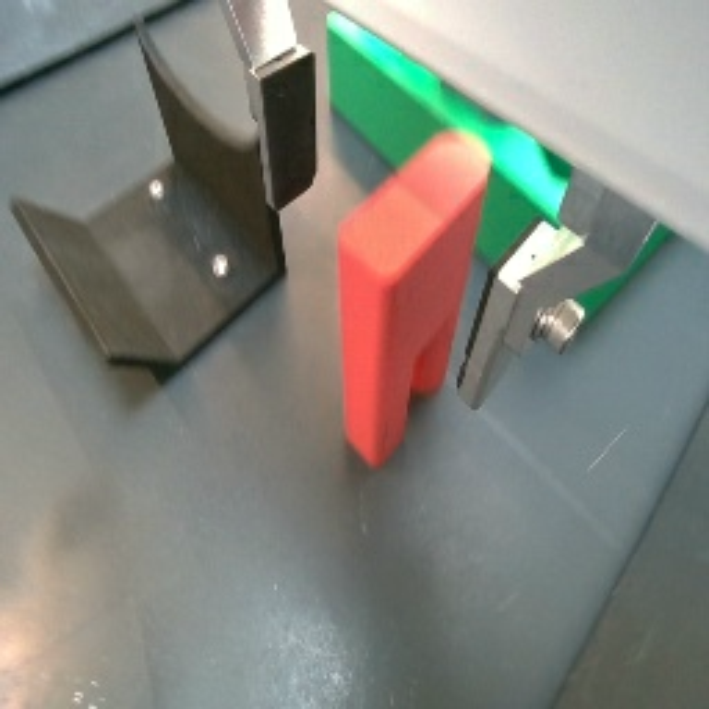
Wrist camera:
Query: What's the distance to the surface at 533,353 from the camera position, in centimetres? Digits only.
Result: 24.0
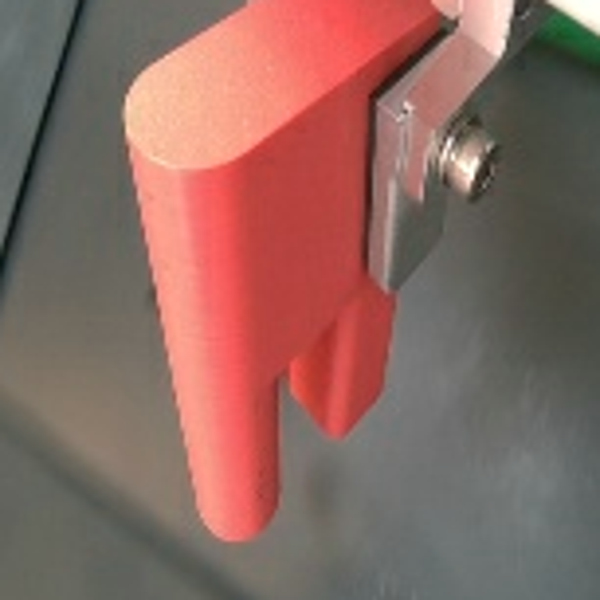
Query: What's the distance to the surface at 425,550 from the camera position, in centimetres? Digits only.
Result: 35.4
